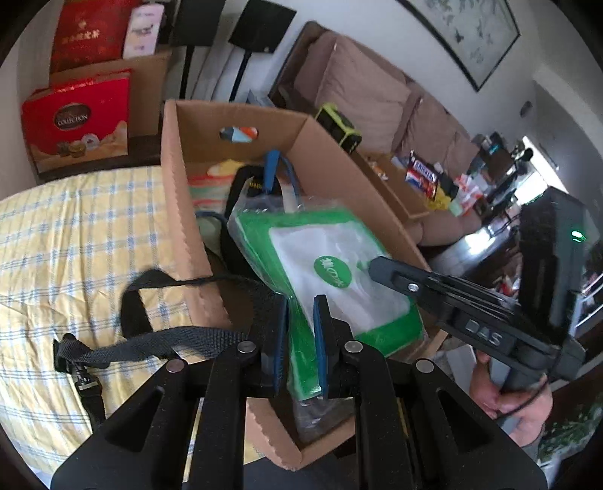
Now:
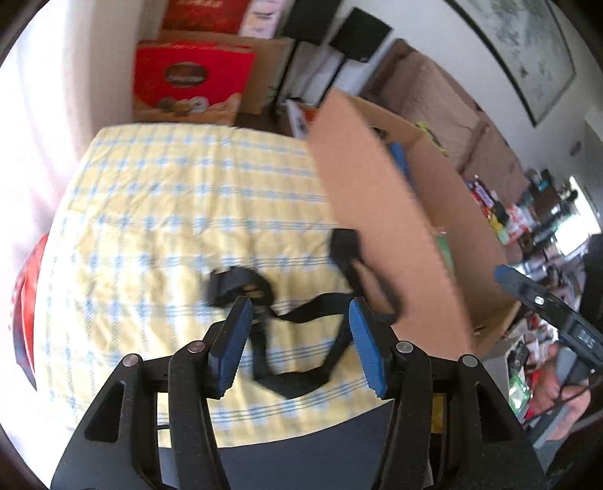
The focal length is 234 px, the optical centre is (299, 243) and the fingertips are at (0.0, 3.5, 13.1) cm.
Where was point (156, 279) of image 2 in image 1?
[31, 348]
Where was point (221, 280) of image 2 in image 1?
[55, 349]
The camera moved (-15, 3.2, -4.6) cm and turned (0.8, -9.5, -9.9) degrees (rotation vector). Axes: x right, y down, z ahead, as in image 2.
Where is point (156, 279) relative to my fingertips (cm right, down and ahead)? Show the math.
In image 1: (31, 348)
Lens distortion: too large to triangulate
Depth ~ 18.4 cm
Right of the camera ~ -13.1 cm
Down from the camera ~ 3.3 cm
From the fingertips = (right, down, depth) - fingertips = (-13.1, 3.3, 18.4) - (0.0, 3.5, 13.1) = (-13.1, -0.2, 5.3) cm
Is that point where the fingertips would close? no
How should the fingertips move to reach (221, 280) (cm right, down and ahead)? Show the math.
In image 1: (55, 349)
Lens distortion: too large to triangulate
Depth ~ 18.5 cm
Right of the camera ~ -6.5 cm
Down from the camera ~ 3.1 cm
From the fingertips = (right, down, depth) - fingertips = (-6.5, 3.1, 18.5) - (0.0, 3.5, 13.1) = (-6.5, -0.4, 5.4) cm
Is that point where the fingertips would close? no
